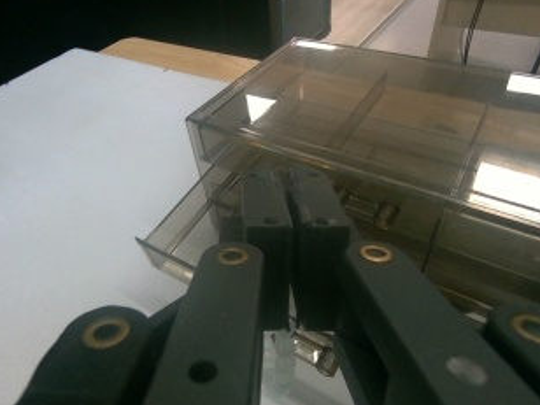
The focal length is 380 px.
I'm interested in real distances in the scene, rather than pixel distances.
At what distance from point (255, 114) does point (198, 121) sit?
0.043 m

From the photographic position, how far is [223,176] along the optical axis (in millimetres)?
256

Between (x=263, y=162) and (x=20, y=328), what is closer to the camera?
(x=263, y=162)

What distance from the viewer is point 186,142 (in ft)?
1.277

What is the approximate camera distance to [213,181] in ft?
0.844

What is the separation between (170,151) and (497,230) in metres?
0.297

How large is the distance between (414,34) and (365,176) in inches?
83.86

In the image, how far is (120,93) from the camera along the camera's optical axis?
477mm

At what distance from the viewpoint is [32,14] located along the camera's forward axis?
1060 millimetres

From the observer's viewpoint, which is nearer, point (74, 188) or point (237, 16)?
point (74, 188)

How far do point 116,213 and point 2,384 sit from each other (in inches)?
5.76

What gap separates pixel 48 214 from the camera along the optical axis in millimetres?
331

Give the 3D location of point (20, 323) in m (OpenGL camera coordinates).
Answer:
(-0.173, -0.084, -0.256)

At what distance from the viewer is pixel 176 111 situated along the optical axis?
435 millimetres

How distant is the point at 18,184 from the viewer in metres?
0.363

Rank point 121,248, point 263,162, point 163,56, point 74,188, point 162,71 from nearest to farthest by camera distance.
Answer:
point 263,162, point 121,248, point 74,188, point 162,71, point 163,56

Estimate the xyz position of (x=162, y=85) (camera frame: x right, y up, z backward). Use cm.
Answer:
(-13.9, 15.1, -48.3)

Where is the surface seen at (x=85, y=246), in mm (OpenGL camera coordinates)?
(-149, -35, -301)

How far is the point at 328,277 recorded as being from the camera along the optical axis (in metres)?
0.083

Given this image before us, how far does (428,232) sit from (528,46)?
6.407ft

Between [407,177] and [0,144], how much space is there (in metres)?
0.443

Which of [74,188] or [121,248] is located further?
[74,188]

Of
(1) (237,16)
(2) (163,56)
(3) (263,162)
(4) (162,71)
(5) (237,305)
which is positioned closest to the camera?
(5) (237,305)
